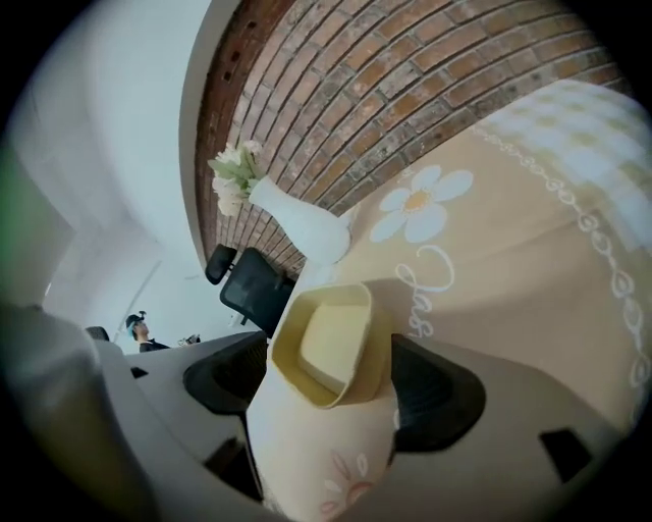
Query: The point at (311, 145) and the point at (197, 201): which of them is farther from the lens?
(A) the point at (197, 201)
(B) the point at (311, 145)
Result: (A) the point at (197, 201)
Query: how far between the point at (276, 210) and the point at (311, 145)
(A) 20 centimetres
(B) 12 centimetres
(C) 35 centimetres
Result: (C) 35 centimetres
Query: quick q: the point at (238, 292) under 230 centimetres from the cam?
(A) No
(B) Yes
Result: (B) Yes
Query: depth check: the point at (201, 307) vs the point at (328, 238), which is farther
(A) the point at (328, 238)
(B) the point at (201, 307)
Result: (B) the point at (201, 307)
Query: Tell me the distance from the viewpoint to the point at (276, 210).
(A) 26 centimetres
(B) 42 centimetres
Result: (A) 26 centimetres
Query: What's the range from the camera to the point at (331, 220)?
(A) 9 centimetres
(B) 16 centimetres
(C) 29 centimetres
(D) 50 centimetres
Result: (C) 29 centimetres
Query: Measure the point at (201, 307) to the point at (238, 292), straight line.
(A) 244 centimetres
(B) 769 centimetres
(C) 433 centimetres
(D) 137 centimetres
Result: (D) 137 centimetres
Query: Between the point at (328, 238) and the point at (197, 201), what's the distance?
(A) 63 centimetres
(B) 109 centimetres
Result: (B) 109 centimetres
